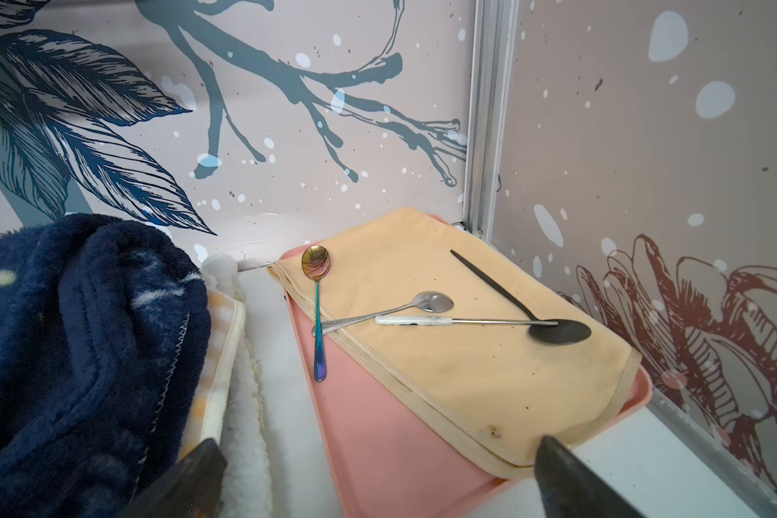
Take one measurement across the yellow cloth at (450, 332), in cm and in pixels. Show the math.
Real span ≈ 37.2 cm
Edge pixels: (321, 242), (595, 433)
Apparent span = √((595 − 321)² + (433 − 242)²) = 334 px
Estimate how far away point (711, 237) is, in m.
0.245
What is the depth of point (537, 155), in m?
0.409
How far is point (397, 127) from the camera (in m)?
0.492
